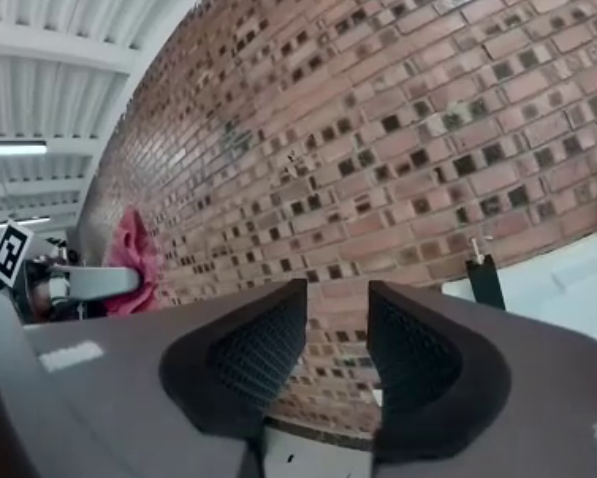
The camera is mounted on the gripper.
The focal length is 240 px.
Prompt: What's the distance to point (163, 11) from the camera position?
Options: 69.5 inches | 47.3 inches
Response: 47.3 inches

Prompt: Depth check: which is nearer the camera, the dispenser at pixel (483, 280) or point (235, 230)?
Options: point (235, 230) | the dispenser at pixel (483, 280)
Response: the dispenser at pixel (483, 280)

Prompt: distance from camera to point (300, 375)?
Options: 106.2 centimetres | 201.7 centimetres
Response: 106.2 centimetres

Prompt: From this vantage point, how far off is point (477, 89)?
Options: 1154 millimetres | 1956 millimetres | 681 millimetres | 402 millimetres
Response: 402 millimetres

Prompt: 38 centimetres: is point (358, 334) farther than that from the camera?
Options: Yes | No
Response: Yes

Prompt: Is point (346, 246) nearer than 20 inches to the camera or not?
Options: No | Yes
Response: No

